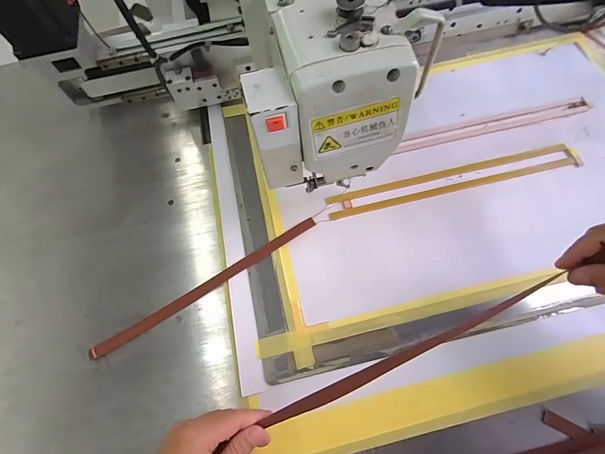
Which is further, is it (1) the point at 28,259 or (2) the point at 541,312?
(1) the point at 28,259

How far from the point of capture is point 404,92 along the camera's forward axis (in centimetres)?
29.7

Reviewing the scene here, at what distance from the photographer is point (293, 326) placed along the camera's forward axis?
440mm

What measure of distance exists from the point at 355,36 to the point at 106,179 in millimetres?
514

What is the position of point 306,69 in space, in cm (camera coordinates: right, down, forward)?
(0.4, -13.5, 28.3)

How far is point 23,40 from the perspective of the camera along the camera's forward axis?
1.513ft

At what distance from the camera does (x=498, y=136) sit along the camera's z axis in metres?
0.55

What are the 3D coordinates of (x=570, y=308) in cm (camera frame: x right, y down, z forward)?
(35.2, 10.6, 43.1)

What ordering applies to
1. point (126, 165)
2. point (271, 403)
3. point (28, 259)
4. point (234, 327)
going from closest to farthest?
point (271, 403) < point (234, 327) < point (28, 259) < point (126, 165)

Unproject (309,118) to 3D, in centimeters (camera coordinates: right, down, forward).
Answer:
(0.7, -9.9, 29.9)

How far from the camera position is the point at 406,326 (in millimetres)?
440

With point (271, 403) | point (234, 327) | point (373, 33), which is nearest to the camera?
point (373, 33)

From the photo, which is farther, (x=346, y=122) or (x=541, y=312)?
(x=541, y=312)

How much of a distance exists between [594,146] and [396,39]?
454 millimetres

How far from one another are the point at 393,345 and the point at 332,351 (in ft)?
0.26

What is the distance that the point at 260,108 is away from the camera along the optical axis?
0.933 feet

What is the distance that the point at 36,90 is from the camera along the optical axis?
24.40 inches

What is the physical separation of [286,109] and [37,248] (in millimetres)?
468

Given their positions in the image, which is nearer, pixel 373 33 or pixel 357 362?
pixel 373 33

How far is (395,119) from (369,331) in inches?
10.44

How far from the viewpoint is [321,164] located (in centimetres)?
36.0

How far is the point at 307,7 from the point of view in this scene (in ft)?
1.00

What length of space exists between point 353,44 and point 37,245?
53.6cm
